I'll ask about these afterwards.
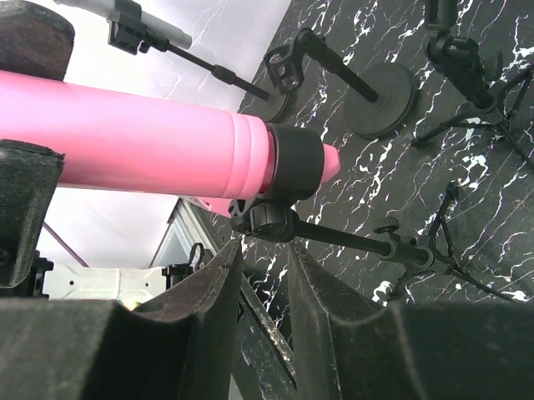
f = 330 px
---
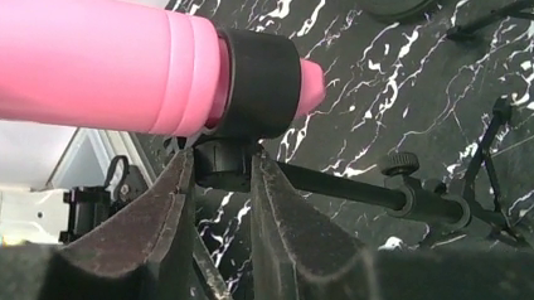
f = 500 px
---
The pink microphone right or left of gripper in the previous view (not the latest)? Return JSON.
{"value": "left"}
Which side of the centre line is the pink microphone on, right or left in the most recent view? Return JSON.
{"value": "left"}
